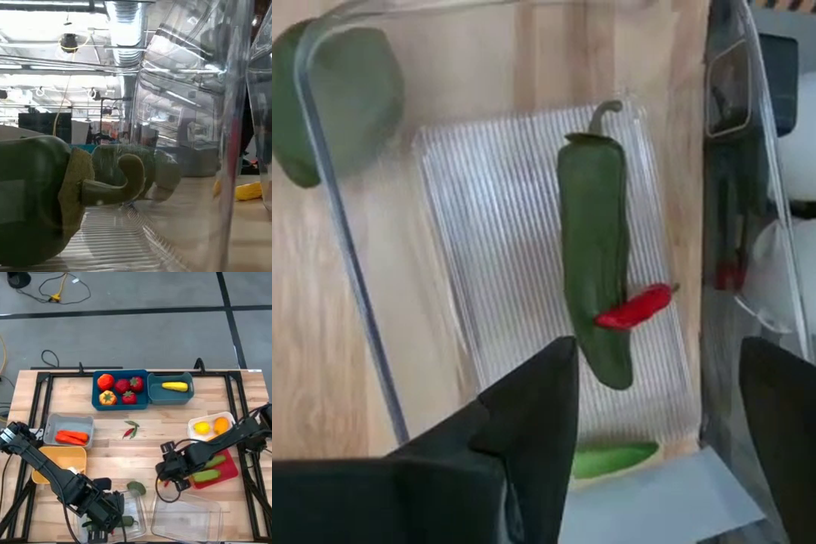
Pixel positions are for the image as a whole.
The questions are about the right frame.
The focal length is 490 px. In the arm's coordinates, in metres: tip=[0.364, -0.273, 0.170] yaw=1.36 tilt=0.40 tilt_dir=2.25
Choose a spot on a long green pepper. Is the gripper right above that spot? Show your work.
Long green pepper: pixel (591, 258)
Spot straight below the gripper: (563, 305)
Gap right in the image ~ 0.012 m
Gap up in the image ~ 0.023 m
Image right, in the arm's axes = (cos(yaw), sin(yaw)) = (cos(1.36), sin(1.36)) = (0.209, 0.978)
Image up, in the arm's axes = (-sin(yaw), cos(yaw)) = (-0.978, 0.209)
Move = gap right * image right + gap up * image up = 0.012 * (0.209, 0.978) + 0.023 * (-0.978, 0.209) = (-0.020, 0.017) m
Target = tip + move = (0.364, -0.273) + (-0.020, 0.017) = (0.344, -0.256) m
Length of the move = sqrt((-0.020)**2 + 0.017**2) = 0.026 m
Lined up (within 0.02 m)? 0.026 >= 0.02, so no
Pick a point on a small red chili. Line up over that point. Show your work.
Small red chili: pixel (634, 307)
Spot straight below the gripper: (563, 305)
Gap right in the image ~ 0.035 m
Gap up in the image ~ -0.002 m
Image right, in the arm's axes = (cos(yaw), sin(yaw)) = (cos(1.36), sin(1.36)) = (0.209, 0.978)
Image up, in the arm's axes = (-sin(yaw), cos(yaw)) = (-0.978, 0.209)
Move = gap right * image right + gap up * image up = 0.035 * (0.209, 0.978) + (-0.002) * (-0.978, 0.209) = (0.009, 0.034) m
Target = tip + move = (0.364, -0.273) + (0.009, 0.034) = (0.373, -0.239) m
Length of the move = sqrt(0.009**2 + 0.034**2) = 0.035 m
Lined up before moving (within 0.02 m)? 0.035 >= 0.02, so no
